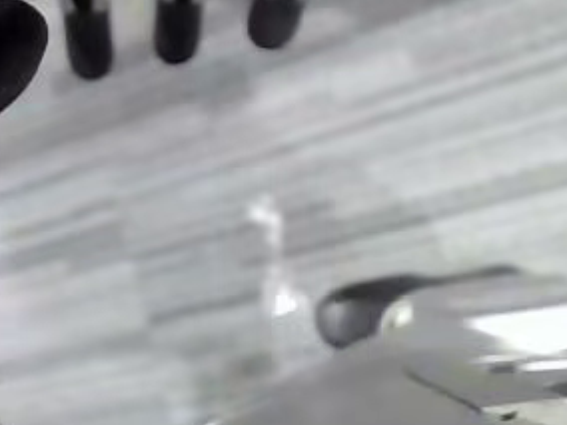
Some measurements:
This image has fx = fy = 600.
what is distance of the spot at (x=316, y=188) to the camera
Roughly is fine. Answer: 25 inches, roughly.
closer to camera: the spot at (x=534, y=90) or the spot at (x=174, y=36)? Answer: The spot at (x=174, y=36) sits closer.
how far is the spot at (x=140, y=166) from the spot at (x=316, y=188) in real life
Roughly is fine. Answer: Roughly 8 inches in a straight line.
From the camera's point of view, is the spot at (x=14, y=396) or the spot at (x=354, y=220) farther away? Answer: the spot at (x=14, y=396)
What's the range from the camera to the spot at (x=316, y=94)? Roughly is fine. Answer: I'd estimate 24 inches.
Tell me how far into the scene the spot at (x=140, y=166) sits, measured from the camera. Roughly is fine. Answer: About 26 inches.
